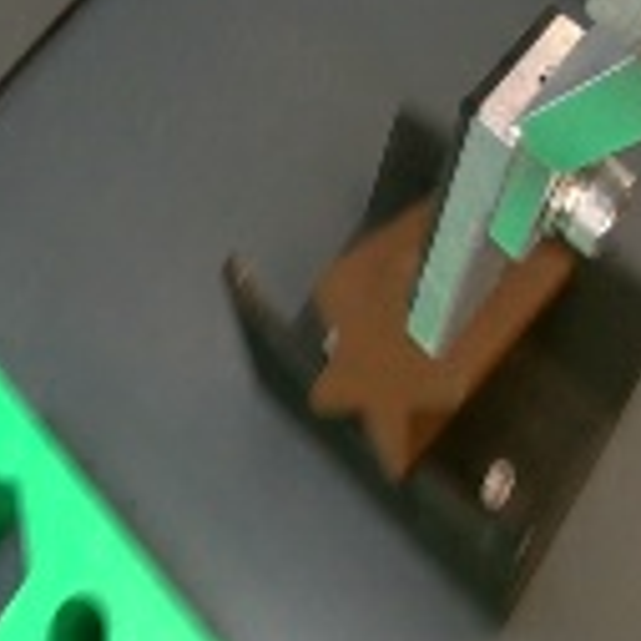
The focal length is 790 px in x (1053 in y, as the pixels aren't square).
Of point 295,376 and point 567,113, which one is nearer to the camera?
point 567,113

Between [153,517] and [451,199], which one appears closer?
[451,199]

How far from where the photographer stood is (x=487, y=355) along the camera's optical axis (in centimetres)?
24.9

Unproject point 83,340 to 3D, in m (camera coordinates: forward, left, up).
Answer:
(0.361, 0.111, -0.007)

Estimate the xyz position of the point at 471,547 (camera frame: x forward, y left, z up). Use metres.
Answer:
(0.258, -0.046, -0.053)

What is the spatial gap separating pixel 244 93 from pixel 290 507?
16.7 centimetres

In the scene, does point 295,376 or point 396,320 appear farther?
point 295,376

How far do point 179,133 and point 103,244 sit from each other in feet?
0.194

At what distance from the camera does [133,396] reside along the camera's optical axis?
0.348m

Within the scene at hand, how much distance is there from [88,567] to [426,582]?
0.125 m

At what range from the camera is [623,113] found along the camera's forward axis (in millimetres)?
99

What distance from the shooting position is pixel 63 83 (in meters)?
0.421

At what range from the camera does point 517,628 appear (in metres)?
0.300

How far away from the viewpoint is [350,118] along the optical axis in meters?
0.390

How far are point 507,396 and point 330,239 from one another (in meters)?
0.094

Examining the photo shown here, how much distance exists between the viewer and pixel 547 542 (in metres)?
0.304

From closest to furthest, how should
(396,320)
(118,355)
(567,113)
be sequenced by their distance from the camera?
(567,113), (396,320), (118,355)

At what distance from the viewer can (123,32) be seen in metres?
0.429

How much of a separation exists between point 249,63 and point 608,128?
33.0 centimetres

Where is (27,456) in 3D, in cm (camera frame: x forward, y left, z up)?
(28.7, 11.0, -3.9)

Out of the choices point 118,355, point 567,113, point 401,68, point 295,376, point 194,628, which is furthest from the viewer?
point 401,68

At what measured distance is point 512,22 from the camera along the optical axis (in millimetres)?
400

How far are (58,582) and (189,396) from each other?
0.095 m
